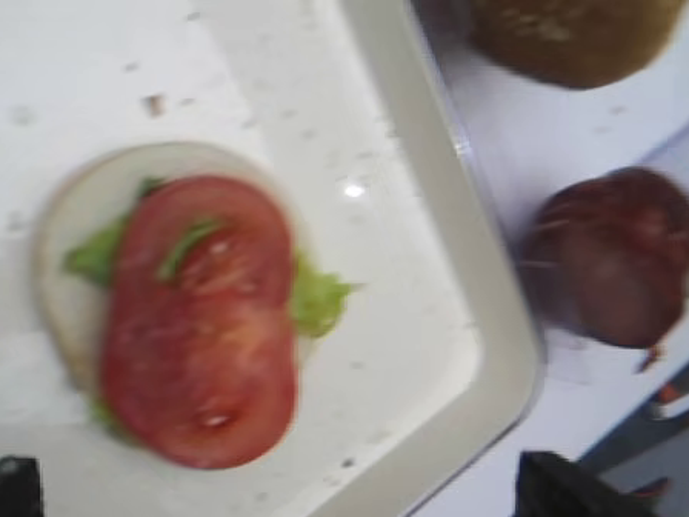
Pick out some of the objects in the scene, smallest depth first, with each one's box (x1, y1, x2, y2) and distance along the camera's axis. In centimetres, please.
1. green lettuce leaf: [63, 214, 129, 288], 21.8 cm
2. round bread slice: [32, 142, 311, 399], 22.2 cm
3. green lettuce leaf: [137, 177, 168, 200], 22.5 cm
4. red tomato slice: [102, 177, 297, 469], 22.5 cm
5. green lettuce leaf: [91, 400, 141, 446], 22.6 cm
6. round bread slice: [471, 0, 686, 89], 23.2 cm
7. green lettuce leaf: [289, 252, 357, 339], 25.0 cm

